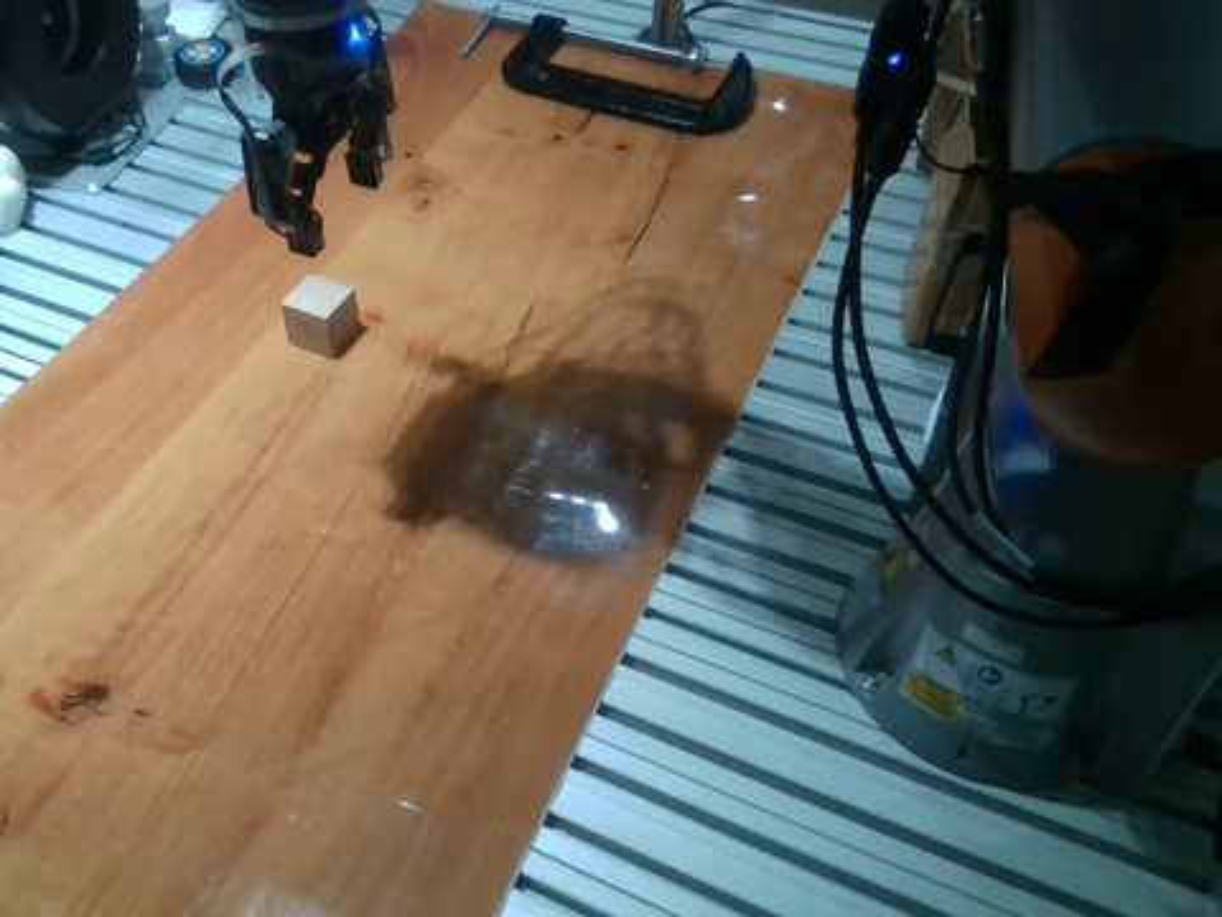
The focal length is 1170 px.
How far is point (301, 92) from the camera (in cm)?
73.3
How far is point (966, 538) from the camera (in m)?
0.68
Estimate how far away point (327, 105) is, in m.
0.77
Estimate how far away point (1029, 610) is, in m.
0.67
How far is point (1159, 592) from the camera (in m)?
0.66
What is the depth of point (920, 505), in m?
0.72
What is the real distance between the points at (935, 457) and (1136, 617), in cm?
14.1
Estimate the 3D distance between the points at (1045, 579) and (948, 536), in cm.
5.8
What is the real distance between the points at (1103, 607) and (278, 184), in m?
0.55
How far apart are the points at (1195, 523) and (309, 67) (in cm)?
57.9
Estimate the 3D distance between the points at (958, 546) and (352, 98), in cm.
47.7
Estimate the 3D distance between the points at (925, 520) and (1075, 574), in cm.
8.9
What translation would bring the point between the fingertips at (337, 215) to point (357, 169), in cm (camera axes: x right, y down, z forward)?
1.3, -3.8, 2.0
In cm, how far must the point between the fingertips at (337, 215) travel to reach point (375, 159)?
5.0
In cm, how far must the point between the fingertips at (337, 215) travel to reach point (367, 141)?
5.7
